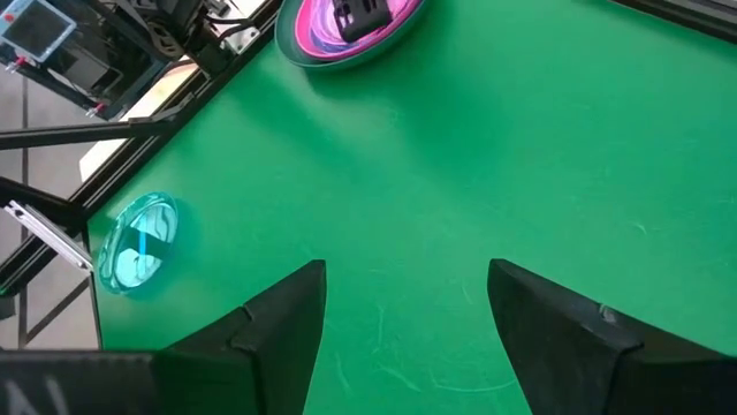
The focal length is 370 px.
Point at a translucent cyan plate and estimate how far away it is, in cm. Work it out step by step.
Pixel: (139, 240)
Opposite edges: (110, 289), (166, 195)
Size in pixels = sqrt((166 - 110)**2 + (289 - 195)**2) = 109 px
Actual size ~ 15.0 cm
Distance from the camera = focal length * actual size / size in pixels = 370 * 15.0 / 109 = 50.9 cm
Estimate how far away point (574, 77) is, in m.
0.358
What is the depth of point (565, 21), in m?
0.386
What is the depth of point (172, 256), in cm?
50.8
